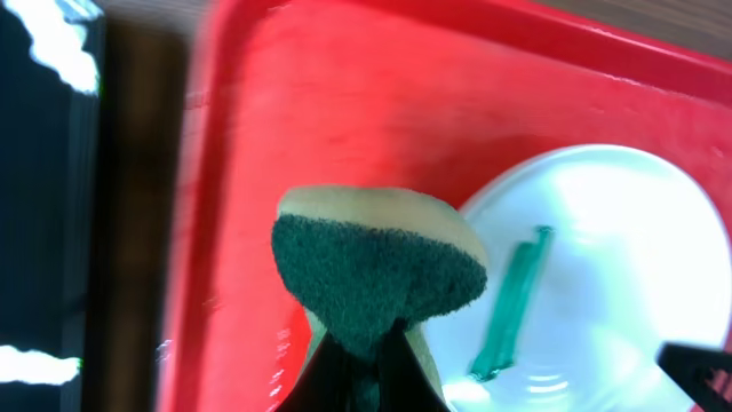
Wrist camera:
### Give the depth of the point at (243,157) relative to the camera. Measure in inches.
The scene depth at the point at (243,157) is 6.3 inches.

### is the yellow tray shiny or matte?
The tray is red, not yellow, and its surface looks shiny.

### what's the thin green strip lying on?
It's on the round white plate.

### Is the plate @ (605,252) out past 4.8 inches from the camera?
yep

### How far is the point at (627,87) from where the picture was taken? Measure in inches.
The distance between the camera and the point at (627,87) comes out to 7.5 inches.

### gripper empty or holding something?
holding something

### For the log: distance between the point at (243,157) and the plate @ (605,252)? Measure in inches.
The estimated distance from the plate @ (605,252) to the point at (243,157) is 7.7 inches.

